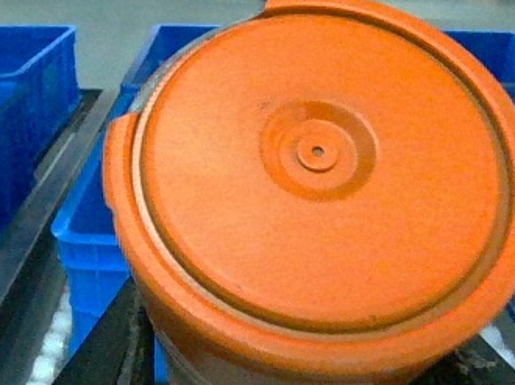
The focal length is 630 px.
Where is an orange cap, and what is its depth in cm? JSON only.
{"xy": [325, 187], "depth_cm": 6.4}
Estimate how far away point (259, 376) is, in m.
0.065
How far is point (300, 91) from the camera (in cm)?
6.7
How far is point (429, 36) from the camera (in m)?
0.070
